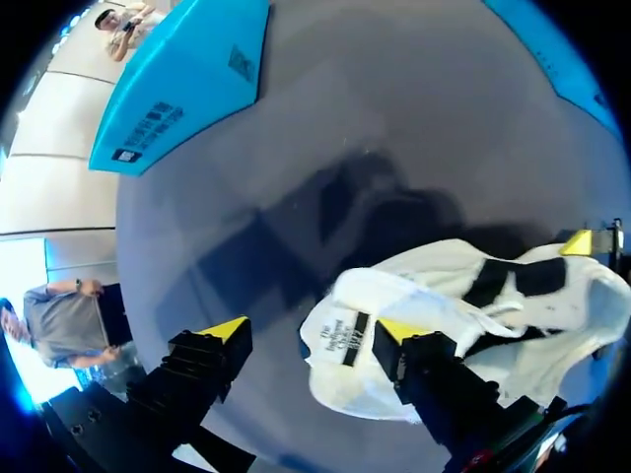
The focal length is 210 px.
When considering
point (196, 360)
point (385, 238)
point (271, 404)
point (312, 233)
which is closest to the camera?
point (196, 360)

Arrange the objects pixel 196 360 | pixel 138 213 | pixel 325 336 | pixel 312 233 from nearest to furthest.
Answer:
pixel 196 360, pixel 325 336, pixel 312 233, pixel 138 213

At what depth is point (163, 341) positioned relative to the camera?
325 mm

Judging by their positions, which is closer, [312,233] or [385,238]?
[385,238]

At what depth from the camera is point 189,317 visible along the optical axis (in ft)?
0.88

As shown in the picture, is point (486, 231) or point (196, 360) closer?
point (196, 360)

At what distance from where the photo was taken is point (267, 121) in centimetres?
19.9

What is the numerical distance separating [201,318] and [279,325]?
0.451 feet

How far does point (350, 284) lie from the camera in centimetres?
12.0

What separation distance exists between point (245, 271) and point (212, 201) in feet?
0.32

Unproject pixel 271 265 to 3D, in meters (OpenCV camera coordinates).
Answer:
(-0.042, 0.024, 0.205)

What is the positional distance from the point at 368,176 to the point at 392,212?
36 mm

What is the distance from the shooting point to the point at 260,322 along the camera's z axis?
21.6 centimetres

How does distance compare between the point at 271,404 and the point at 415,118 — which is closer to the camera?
the point at 415,118

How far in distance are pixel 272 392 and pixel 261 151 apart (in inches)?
11.67

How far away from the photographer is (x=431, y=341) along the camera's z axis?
0.224 ft

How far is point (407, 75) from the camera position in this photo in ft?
0.46

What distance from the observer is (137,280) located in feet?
1.15

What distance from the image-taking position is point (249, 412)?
242 mm

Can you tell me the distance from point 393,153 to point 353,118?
50 mm

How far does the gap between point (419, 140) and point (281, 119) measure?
139 mm

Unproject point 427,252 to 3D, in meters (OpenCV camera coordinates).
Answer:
(0.081, 0.008, 0.133)

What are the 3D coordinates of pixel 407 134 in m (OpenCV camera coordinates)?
(0.081, -0.092, 0.150)
